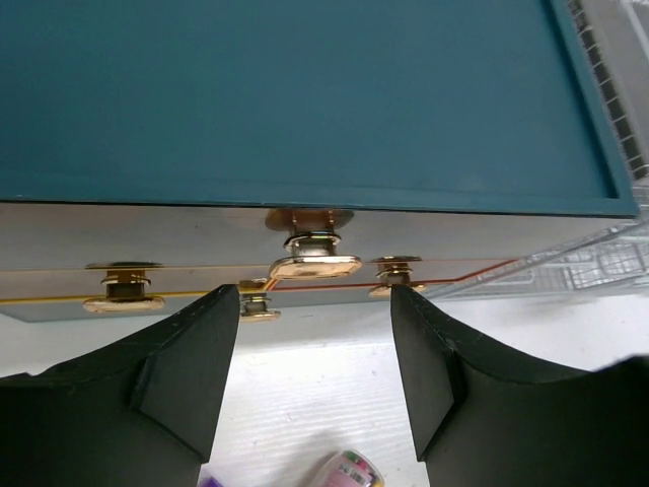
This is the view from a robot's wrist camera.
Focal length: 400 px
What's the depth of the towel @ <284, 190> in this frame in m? Not in the image
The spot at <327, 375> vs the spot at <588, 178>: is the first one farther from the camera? Yes
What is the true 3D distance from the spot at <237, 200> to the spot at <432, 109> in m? 0.099
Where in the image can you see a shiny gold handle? <314, 265>
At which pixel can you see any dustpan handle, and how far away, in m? Can't see any dustpan handle
